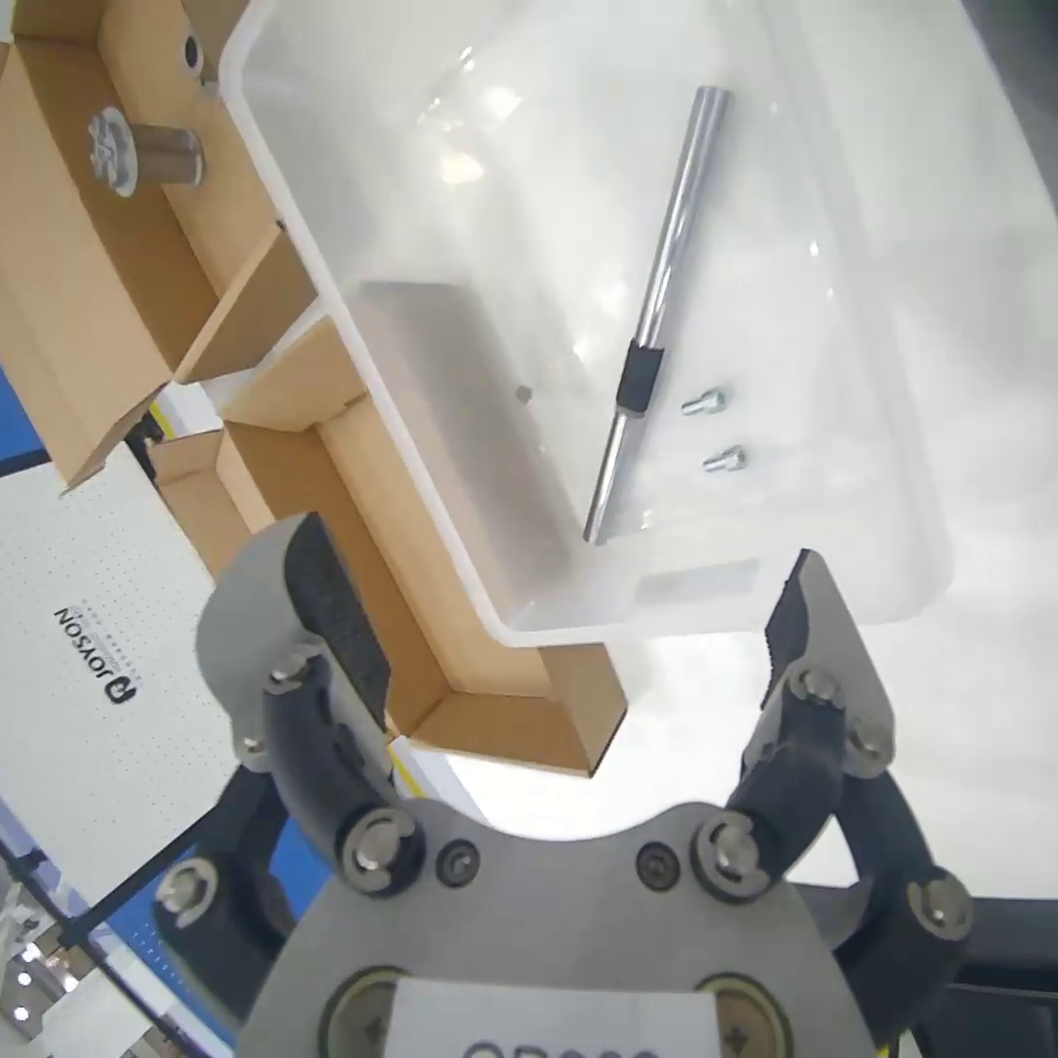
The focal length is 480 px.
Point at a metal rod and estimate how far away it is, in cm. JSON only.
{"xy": [709, 100], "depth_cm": 18.5}
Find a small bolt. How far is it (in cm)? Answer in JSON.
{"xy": [727, 461], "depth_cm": 24.7}
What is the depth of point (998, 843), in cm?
27.6
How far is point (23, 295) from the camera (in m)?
0.41
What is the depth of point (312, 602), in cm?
9.7
